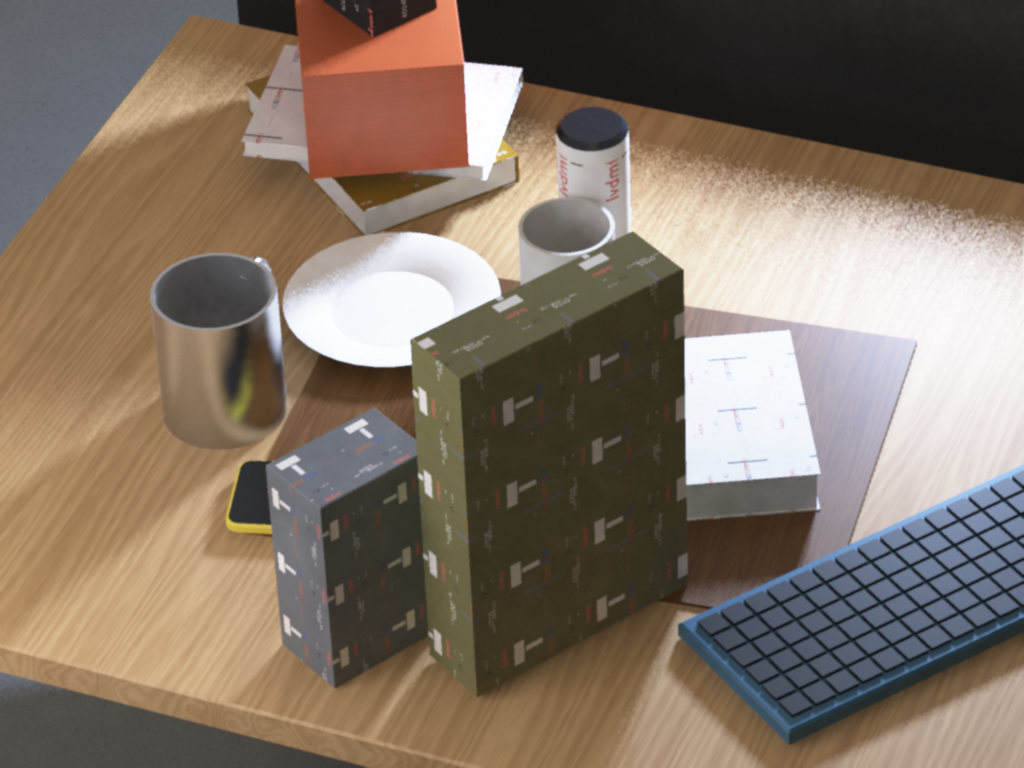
Q1. Point [820, 633] is how far from the camera?
A1. 2.92 m.

Q2. Tell which is farther away: the plate at [383, 294] or point [516, 295].
A2. The plate at [383, 294].

Q3. The box at [552, 461] nearer to the lens than point [973, 30]?
A3. Yes.

